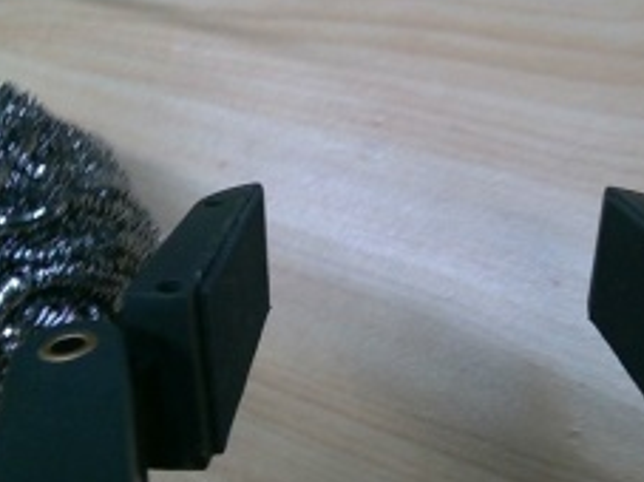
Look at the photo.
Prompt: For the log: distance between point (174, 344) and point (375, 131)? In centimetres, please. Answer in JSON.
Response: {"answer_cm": 9.9}

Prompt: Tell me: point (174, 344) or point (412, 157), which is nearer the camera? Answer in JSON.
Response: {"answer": "point (174, 344)"}

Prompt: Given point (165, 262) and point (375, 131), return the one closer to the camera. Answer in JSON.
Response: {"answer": "point (165, 262)"}

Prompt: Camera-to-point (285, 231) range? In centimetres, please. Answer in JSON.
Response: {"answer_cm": 14.7}

